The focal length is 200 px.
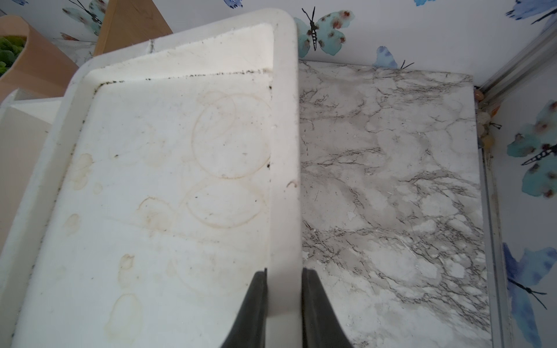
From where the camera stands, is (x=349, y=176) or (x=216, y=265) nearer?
(x=216, y=265)

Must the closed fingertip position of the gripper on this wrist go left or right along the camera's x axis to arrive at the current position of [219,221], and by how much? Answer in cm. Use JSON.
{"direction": "left", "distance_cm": 3.9}

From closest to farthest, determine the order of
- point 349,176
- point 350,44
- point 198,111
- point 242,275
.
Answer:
point 242,275 < point 198,111 < point 349,176 < point 350,44

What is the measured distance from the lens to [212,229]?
0.11 meters

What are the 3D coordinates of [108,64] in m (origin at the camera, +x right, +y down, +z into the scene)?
(-0.130, -0.077, 0.148)

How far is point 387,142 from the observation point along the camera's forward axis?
375 mm

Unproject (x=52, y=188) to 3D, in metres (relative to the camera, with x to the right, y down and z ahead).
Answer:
(-0.158, 0.011, 0.135)

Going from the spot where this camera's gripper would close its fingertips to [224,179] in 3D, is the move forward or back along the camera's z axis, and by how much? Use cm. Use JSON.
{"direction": "forward", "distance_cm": 2.4}

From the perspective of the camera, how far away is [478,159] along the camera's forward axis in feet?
1.21

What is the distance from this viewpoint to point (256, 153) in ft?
0.39

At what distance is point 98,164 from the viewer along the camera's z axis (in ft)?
0.46

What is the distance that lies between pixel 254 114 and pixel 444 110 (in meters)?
0.43

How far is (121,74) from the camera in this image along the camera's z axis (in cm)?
15.3

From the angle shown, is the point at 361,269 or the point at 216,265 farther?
the point at 361,269

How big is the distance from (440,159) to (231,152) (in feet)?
1.31

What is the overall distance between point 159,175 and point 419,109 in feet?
1.50

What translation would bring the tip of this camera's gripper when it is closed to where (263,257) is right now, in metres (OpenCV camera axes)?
(-0.013, -0.010, 0.007)

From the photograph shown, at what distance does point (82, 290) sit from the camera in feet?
0.39

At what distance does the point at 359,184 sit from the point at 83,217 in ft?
1.19

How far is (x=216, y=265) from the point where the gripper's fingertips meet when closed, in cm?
4.0

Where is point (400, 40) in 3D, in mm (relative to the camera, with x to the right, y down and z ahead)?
(233, -236, 373)

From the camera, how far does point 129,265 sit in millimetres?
116

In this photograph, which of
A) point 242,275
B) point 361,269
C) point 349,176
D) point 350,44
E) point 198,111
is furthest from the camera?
point 350,44

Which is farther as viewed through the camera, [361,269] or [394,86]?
[394,86]

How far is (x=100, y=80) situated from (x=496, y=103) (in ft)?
2.08

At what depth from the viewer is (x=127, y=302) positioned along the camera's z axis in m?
0.11

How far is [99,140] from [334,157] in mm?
336
